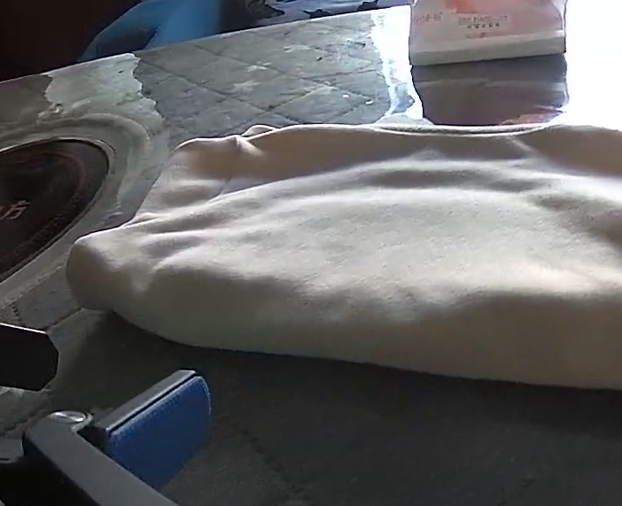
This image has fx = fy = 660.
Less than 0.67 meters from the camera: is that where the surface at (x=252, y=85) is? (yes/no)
Yes
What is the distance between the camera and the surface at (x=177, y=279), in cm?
Around 25.9 centimeters
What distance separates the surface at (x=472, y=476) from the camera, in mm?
Around 186 millimeters
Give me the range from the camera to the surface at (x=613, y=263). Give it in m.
Around 0.209 meters
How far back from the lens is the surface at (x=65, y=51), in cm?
Around 241.8 centimeters
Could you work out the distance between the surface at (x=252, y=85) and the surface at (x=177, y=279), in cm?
Around 30.1 centimeters
